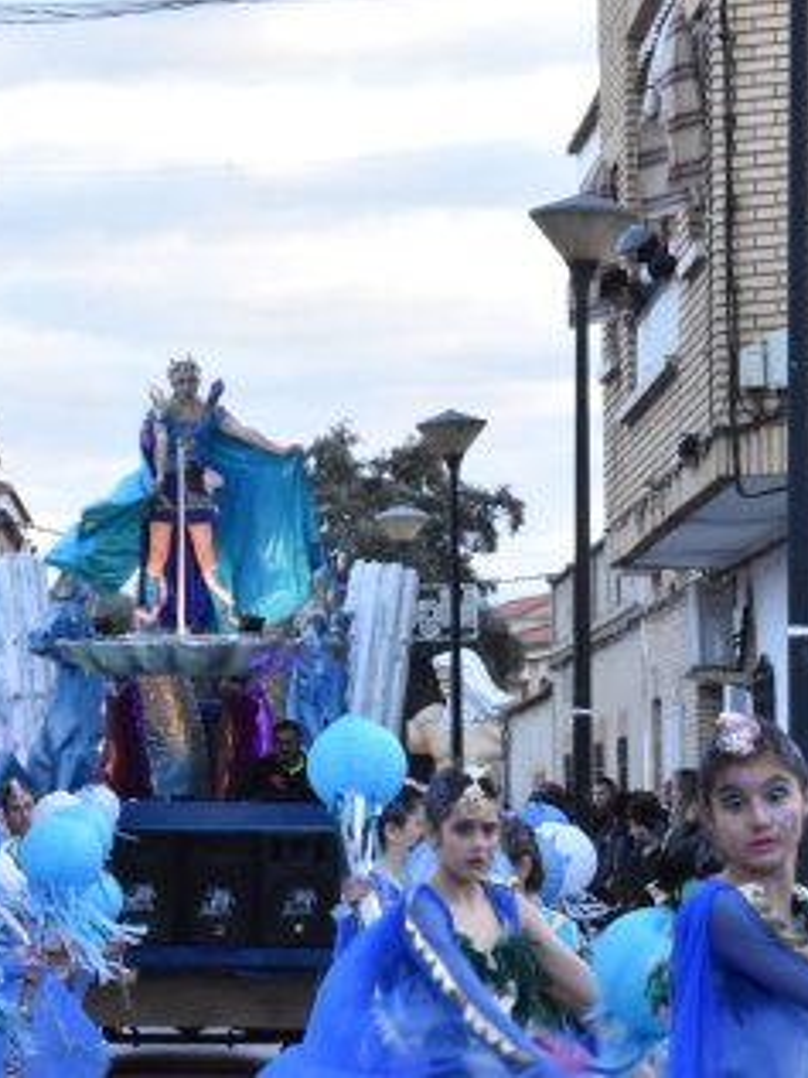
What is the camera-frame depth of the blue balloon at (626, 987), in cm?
1117.2
